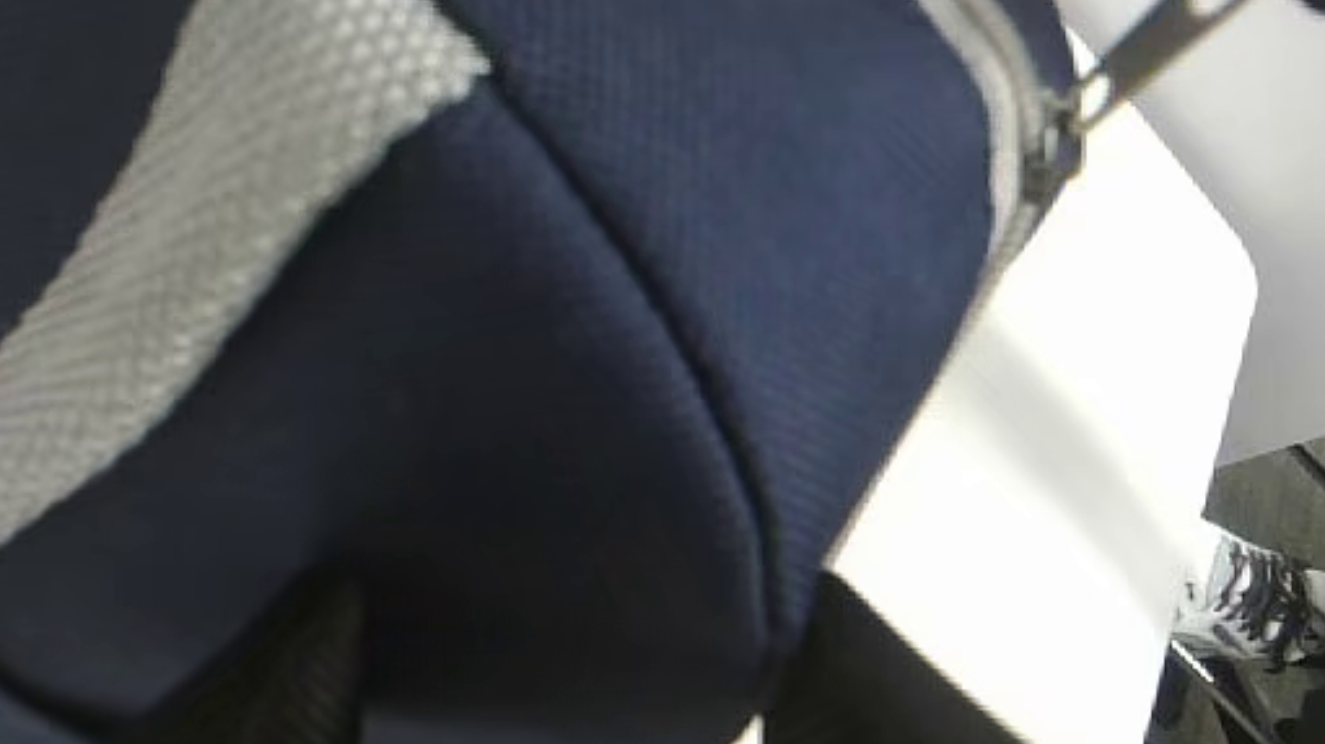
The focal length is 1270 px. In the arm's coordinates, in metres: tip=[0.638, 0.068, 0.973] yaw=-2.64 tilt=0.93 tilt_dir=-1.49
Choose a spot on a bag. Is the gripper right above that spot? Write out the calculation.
Bag: pixel (626, 296)
Where the gripper would land: (571, 692)
Gap right in the picture ≈ -0.016 m (as if seen from straight overhead; perspective puts the point's pixel right of the landing spot)
Gap up in the picture ≈ 0.021 m
Picture right, in the arm's axes = (cos(yaw), sin(yaw)) = (cos(-2.64), sin(-2.64)) = (-0.877, -0.481)
Picture up, in the arm's axes = (-sin(yaw), cos(yaw)) = (0.481, -0.877)
Move = gap right × picture right + gap up × picture up = -0.016 × (-0.877, -0.481) + 0.021 × (0.481, -0.877) = (0.024, -0.011) m
New position = tip + move = (0.638, 0.068) + (0.024, -0.011) = (0.662, 0.057) m
Distance to move = √(0.024² + (-0.011)²) = 0.026 m
Lined up (within 0.02 m)? 0.026 ≥ 0.02, so no
